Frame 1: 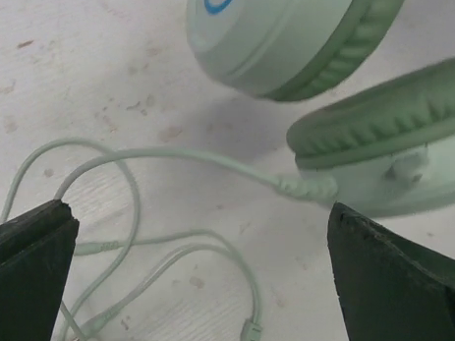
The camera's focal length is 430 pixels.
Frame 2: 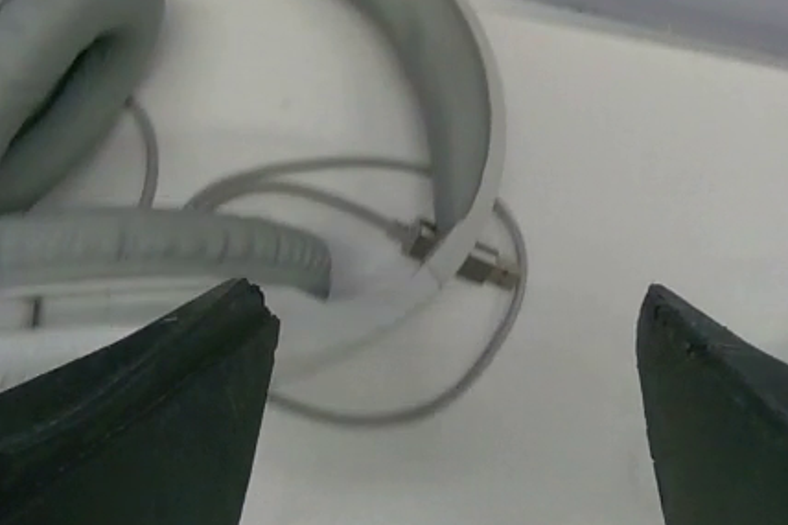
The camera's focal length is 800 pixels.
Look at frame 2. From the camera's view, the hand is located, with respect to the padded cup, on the right.
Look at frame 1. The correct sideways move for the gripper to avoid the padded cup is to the left.
